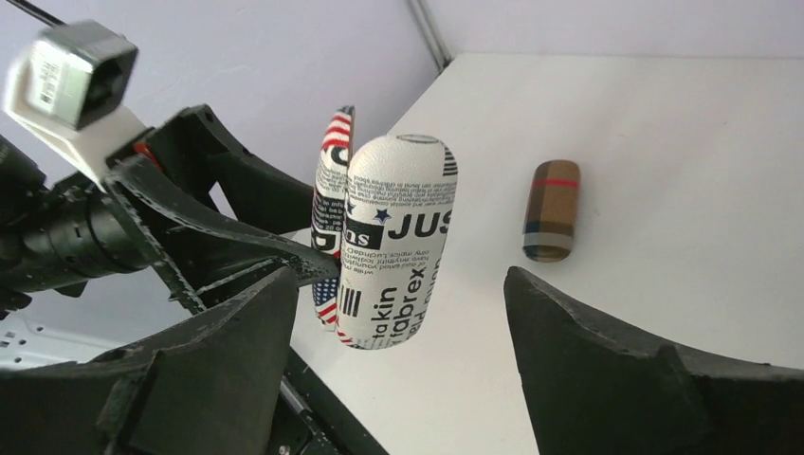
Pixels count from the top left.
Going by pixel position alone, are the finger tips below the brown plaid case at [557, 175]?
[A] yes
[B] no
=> A
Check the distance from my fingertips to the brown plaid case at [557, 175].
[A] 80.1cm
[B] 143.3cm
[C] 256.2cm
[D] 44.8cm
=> D
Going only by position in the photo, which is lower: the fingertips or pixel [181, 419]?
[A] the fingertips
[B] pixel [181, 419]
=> B
